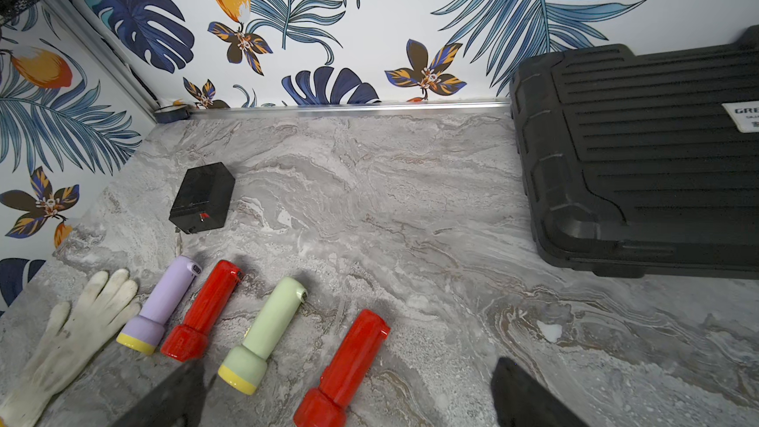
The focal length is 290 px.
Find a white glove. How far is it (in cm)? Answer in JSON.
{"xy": [73, 341], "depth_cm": 42.7}
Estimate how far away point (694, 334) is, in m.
0.26
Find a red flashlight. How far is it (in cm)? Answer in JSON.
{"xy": [321, 414], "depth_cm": 27.0}
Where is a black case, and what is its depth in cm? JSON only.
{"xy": [653, 189], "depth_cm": 26.5}
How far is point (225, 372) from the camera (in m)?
0.31
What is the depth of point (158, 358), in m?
0.38
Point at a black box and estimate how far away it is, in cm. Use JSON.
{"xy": [204, 195], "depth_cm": 46.6}
